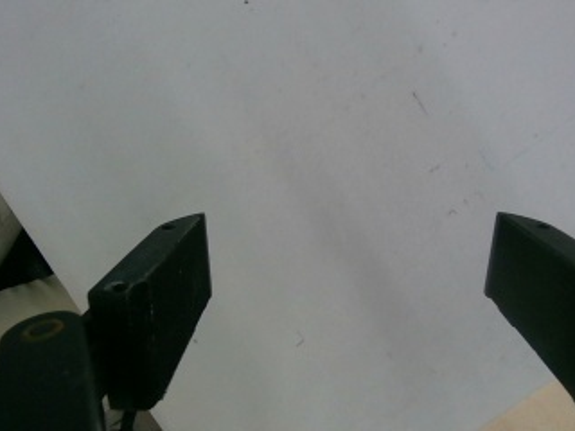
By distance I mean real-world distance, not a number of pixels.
[INFO] dist the point at (124, 322) to the point at (11, 311): 40.1 cm
[INFO] the point at (9, 241) distance to camera: 44.5 cm
[INFO] camera range to the point at (124, 322): 6.9 cm
[INFO] depth at the point at (11, 311): 38.7 cm
[INFO] the tabletop seen at (363, 135) camera depth: 22.7 cm
[INFO] depth of the point at (381, 61): 22.5 cm
[INFO] the tabletop seen at (363, 135) distance from the point at (559, 169): 11.7 cm
